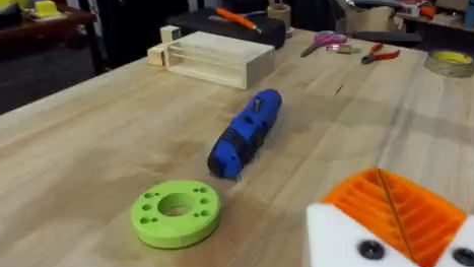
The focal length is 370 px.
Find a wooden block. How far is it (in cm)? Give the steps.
Pixel: (225, 61)
Edges: (165, 49), (272, 70)
Size in pixels = √((272 - 165)² + (70 - 49)²) = 109 px
Real size ≈ 21.0 cm
Distance from the camera = focal length × real size / size in pixels = 370 × 21.0 / 109 = 71.3 cm
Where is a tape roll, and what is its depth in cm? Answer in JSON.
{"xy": [451, 63], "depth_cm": 77.4}
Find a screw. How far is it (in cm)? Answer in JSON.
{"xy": [369, 248], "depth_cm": 11.4}
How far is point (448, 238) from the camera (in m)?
0.123
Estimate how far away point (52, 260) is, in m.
0.341
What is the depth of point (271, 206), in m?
0.416
